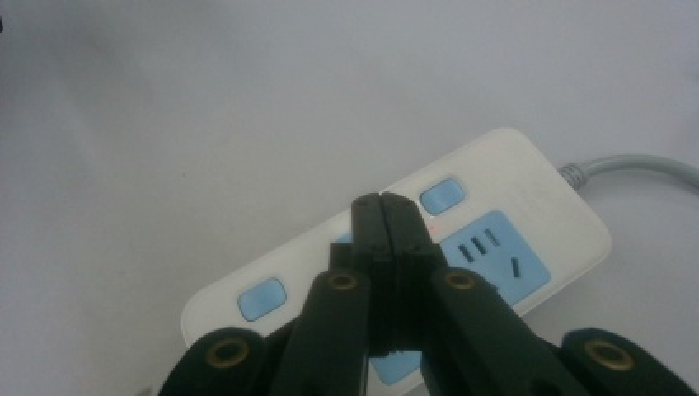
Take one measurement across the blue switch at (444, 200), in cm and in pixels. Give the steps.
True size ≈ 1.2 cm
Opposite edges: (435, 185), (449, 209)
Size in pixels = √((449 − 435)² + (209 − 185)²) = 28 px
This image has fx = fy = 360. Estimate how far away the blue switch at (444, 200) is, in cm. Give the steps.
Distance = focal length × true size / size in pixels = 360 × 1.2 / 28 = 15.4 cm
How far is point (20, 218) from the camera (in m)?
0.186
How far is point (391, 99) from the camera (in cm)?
20.7
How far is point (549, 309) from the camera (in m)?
0.161
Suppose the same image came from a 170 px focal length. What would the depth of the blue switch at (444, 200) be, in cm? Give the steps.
Distance = focal length × true size / size in pixels = 170 × 1.2 / 28 = 7.3 cm
